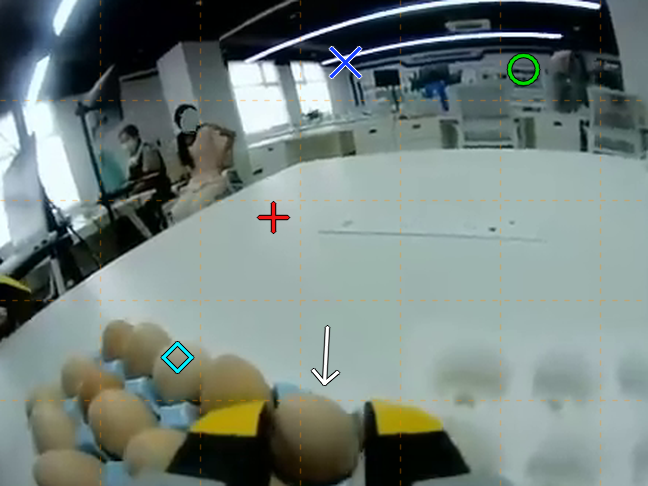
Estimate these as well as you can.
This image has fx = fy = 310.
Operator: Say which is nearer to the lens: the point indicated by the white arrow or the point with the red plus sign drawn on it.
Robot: The point indicated by the white arrow.
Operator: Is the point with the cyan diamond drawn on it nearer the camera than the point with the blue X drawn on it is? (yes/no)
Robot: Yes.
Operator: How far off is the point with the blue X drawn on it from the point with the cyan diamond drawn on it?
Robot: 7498 mm.
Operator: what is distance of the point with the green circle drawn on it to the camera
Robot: 5045 mm.
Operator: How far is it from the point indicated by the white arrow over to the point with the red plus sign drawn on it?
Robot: 409 mm.
